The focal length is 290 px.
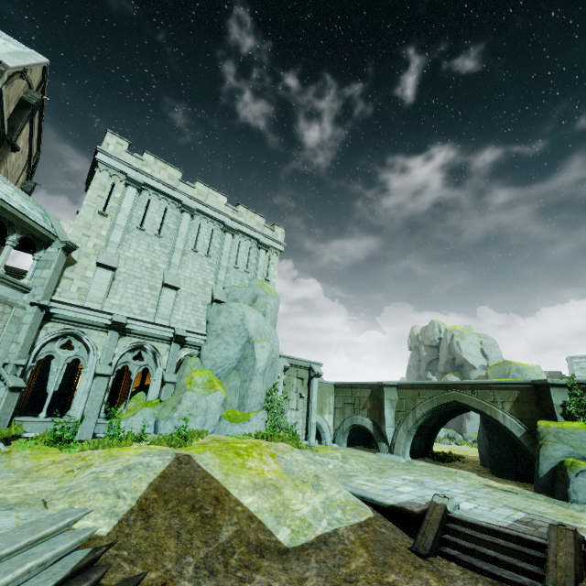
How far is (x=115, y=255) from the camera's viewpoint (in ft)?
52.5

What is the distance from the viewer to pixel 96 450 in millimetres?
11469

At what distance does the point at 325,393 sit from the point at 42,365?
24.0 m

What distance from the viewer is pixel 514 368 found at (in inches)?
739

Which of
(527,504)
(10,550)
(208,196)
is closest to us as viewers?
(10,550)

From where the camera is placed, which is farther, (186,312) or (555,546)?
(186,312)

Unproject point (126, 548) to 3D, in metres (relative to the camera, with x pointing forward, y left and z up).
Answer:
(6.16, 3.49, -5.38)

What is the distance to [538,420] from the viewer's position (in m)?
14.6

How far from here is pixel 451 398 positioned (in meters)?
17.9

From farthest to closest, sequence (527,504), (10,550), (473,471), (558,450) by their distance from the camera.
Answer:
(473,471) → (558,450) → (527,504) → (10,550)

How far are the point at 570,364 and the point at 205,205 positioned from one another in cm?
5106

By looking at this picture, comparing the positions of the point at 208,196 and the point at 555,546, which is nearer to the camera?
the point at 555,546

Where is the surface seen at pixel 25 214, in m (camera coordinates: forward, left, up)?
(12.72, 11.63, 3.40)

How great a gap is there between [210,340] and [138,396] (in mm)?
4908

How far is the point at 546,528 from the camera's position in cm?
848

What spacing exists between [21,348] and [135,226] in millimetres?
8345

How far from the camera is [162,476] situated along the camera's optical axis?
8.91 m

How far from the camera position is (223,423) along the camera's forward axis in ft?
50.0

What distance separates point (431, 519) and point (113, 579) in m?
8.54

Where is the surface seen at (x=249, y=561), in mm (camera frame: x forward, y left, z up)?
(6973, 1035, -6395)

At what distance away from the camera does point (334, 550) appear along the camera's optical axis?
769 cm

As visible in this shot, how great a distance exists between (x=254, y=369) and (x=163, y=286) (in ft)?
23.4

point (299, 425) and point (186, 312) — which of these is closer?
point (186, 312)
